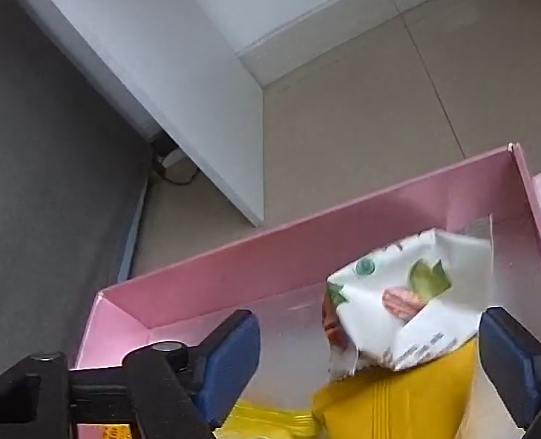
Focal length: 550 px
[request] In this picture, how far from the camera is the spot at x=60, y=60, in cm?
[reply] 96.9 centimeters.
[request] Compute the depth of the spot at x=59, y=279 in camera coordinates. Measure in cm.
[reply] 78.3 centimeters.
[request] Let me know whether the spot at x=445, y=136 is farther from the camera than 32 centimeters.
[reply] Yes.
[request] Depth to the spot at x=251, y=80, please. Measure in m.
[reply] 1.107 meters.
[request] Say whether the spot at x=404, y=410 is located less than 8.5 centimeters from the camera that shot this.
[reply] No.
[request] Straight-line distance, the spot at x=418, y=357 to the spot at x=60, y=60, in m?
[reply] 0.970 meters.
